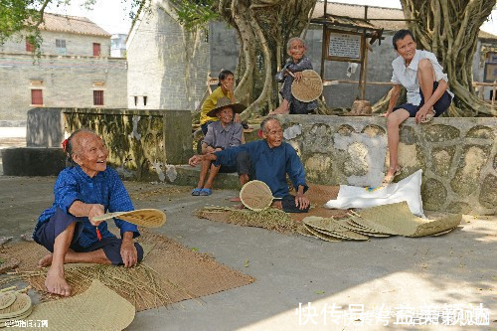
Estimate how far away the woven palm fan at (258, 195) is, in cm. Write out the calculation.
Edge pixels: (239, 197), (274, 197)
True span ≈ 32.0 cm
Span in pixels = 274 − 239 = 35 px
Focal length ≈ 490 px
Distance from the camera = focal length × true span ÷ span in pixels = 490 × 32.0 ÷ 35 = 448.0 cm
